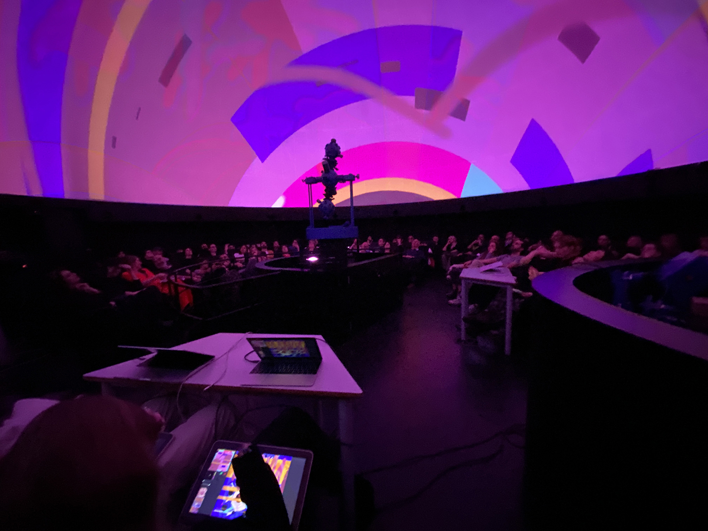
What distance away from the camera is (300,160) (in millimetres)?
10508

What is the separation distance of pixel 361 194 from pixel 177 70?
22.7 ft

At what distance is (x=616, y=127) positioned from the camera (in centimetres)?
624

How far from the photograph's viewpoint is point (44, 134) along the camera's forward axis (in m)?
4.86

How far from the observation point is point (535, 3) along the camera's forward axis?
20.7 ft

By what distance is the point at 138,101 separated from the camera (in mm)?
6496

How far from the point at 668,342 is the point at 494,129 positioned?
9.69 metres

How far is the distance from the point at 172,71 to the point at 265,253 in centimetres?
507

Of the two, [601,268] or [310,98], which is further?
[310,98]

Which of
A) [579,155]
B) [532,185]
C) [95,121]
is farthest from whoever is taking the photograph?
[532,185]

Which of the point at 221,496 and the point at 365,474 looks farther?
the point at 365,474

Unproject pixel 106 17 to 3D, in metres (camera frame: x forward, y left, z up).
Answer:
(5.17, 4.33, 4.35)

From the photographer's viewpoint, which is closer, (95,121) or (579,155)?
(95,121)

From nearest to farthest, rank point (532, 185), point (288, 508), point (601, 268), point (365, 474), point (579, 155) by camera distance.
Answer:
point (288, 508)
point (365, 474)
point (601, 268)
point (579, 155)
point (532, 185)

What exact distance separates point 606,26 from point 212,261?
9731 mm

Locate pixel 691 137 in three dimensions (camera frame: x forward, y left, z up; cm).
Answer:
(483, -552, 209)

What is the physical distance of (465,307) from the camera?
14.3 feet

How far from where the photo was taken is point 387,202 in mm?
11898

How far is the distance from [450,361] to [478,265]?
2.76 metres

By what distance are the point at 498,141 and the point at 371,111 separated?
4113 millimetres

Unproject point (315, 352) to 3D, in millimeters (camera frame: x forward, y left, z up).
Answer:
(1753, 229, -516)

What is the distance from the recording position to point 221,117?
844 centimetres

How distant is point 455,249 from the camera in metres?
9.83
